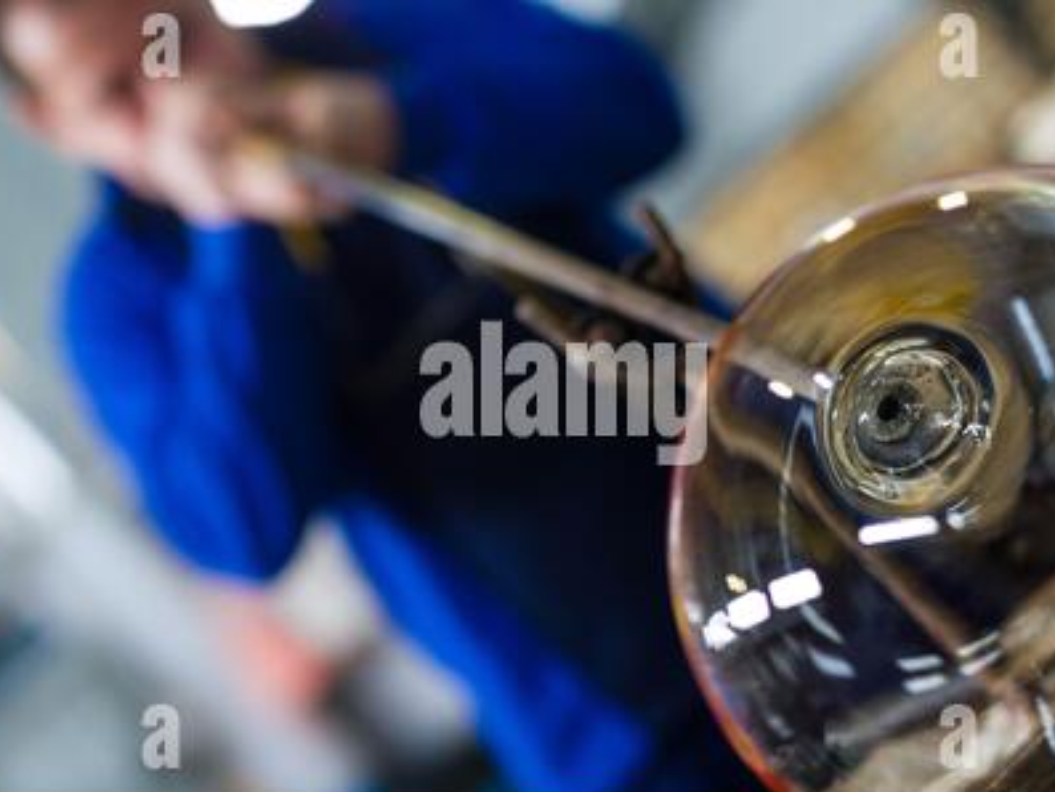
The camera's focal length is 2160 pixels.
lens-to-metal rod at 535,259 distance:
1.8 m
